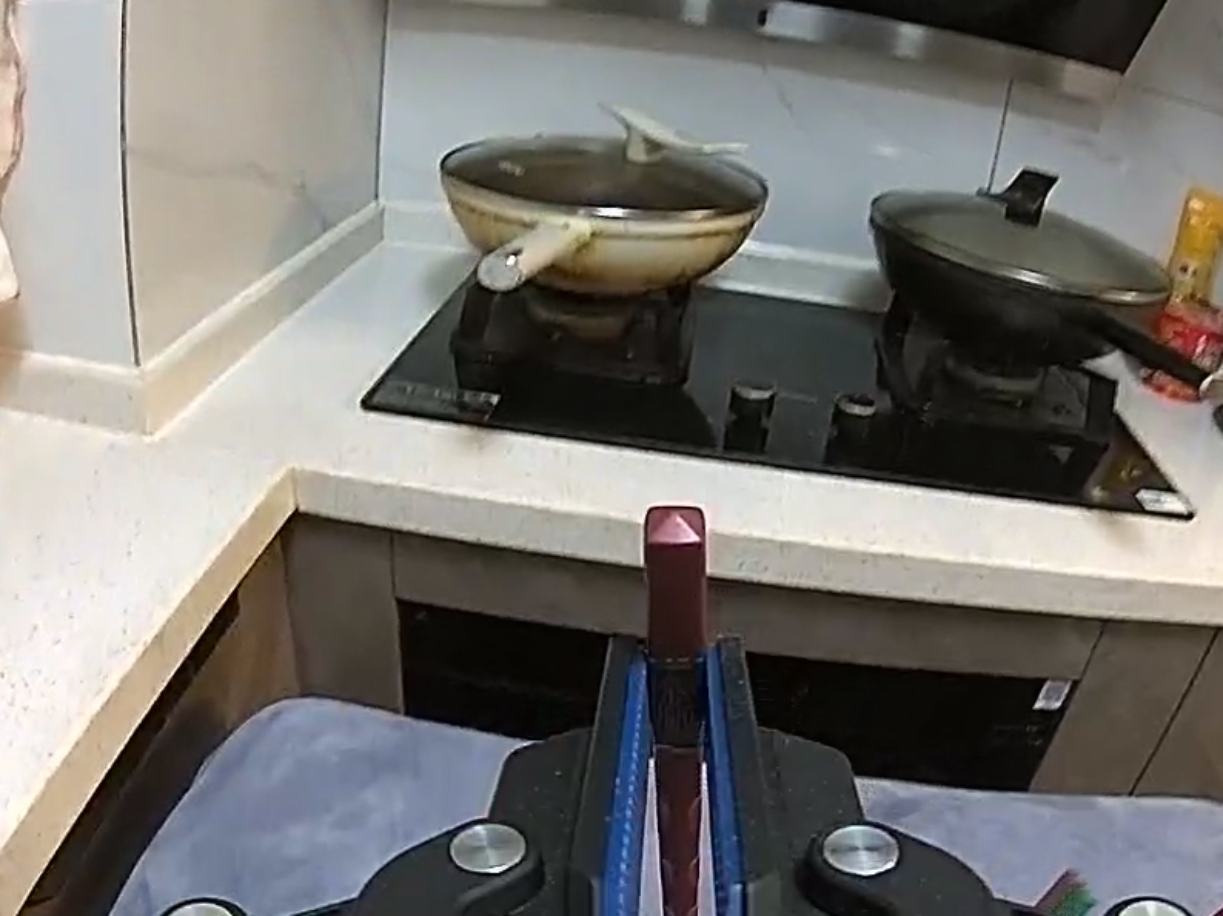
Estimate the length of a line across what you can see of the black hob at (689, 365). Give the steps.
Actual size ≈ 72.1 cm
Edge pixels: (421, 330), (1125, 424)
Size in pixels = √((1125 - 421)² + (424 - 330)²) = 710 px
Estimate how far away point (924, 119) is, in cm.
112.1
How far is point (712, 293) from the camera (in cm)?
114.6
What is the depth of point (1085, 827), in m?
0.527
